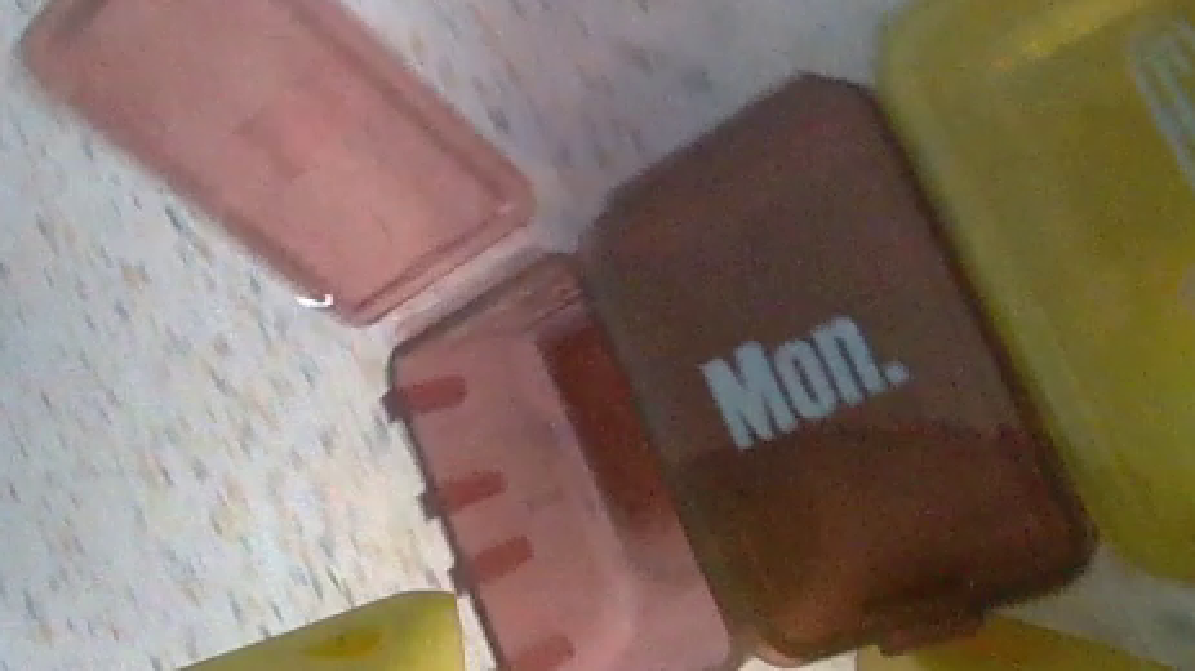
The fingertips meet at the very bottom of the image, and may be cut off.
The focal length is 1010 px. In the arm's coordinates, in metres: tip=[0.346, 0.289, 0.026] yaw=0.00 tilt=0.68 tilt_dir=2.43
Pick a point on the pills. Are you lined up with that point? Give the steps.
Pills: pixel (819, 390)
Going straight down, the gripper lands at: (730, 596)
Error right in the picture: about 0.020 m
Error up in the picture: about 0.027 m
Picture right, in the arm's axes = (cos(yaw), sin(yaw)) = (cos(0.00), sin(0.00)) = (1.000, 0.000)
Picture up, in the arm's axes = (-sin(yaw), cos(yaw)) = (0.000, 1.000)
Move = error right * picture right + error up * picture up = 0.020 * (1.000, 0.000) + 0.027 * (0.000, 1.000) = (0.020, 0.027) m
New position = tip + move = (0.346, 0.289) + (0.020, 0.027) = (0.366, 0.316) m
Distance to move = sqrt(0.020^2 + 0.027^2) = 0.034 m
Lined up (within 0.02 m)? 0.034 >= 0.02, so no
